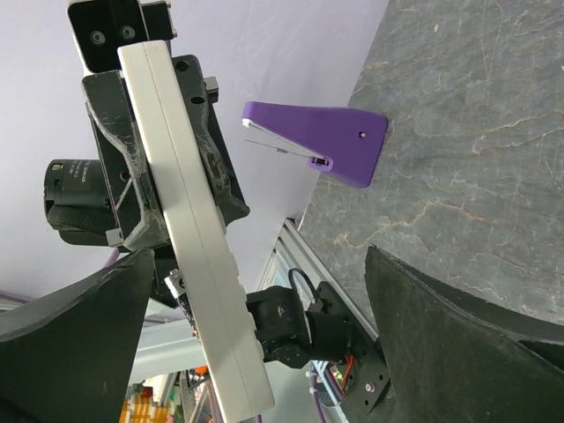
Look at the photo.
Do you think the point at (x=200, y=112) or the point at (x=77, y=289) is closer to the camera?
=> The point at (x=77, y=289)
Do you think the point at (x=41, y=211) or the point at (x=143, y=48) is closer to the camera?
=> The point at (x=143, y=48)
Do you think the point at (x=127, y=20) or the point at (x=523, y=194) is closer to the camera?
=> The point at (x=127, y=20)
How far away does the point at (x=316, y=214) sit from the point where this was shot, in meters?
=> 0.688 m
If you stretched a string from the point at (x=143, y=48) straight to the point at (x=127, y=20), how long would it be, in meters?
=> 0.101 m
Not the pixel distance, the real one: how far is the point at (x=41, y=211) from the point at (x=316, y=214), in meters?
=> 0.482 m
